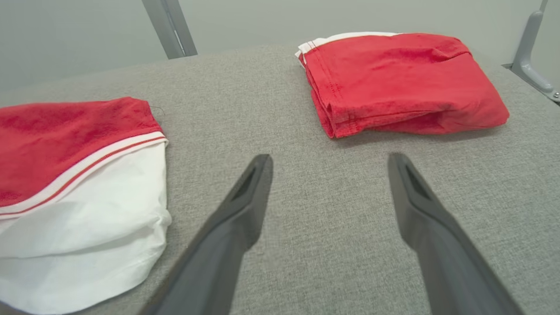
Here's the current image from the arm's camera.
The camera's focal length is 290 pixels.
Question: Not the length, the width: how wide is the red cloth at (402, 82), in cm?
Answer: Around 15.9 centimeters across.

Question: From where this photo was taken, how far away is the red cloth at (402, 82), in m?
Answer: Maybe 0.264 meters.

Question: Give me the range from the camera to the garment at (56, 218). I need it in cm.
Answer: It's roughly 19.0 centimeters from the lens.

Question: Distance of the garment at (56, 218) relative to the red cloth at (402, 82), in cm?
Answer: I'd say 28.5 centimeters.

